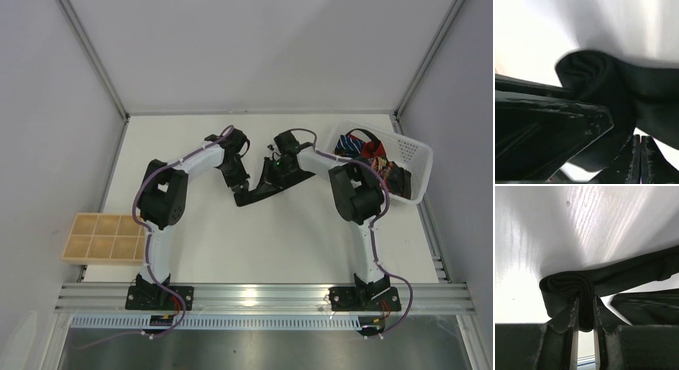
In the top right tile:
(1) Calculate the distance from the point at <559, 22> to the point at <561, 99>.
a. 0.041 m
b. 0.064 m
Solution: b
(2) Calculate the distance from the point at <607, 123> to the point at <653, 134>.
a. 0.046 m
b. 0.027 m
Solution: b
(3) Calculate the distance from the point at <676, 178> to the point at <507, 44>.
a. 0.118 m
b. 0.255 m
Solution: b
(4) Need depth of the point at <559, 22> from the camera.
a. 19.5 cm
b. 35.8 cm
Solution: a
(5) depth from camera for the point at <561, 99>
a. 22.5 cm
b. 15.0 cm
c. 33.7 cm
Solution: b
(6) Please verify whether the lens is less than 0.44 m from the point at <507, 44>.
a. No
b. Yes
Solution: b
